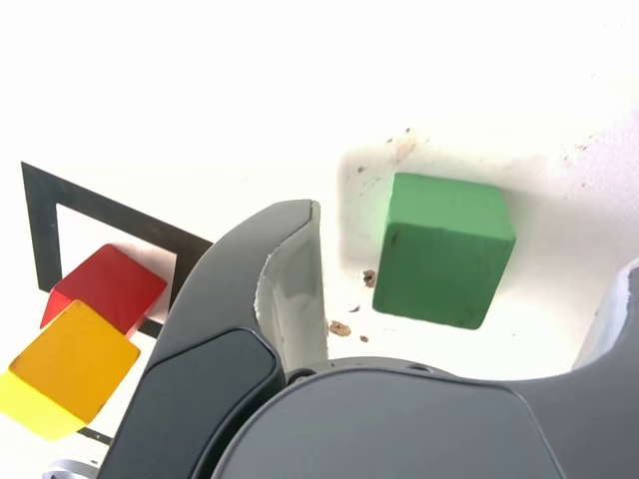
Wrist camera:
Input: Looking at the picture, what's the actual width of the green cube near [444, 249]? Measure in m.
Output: 0.040m wide.
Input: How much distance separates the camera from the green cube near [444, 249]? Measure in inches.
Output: About 5.0in from the camera.
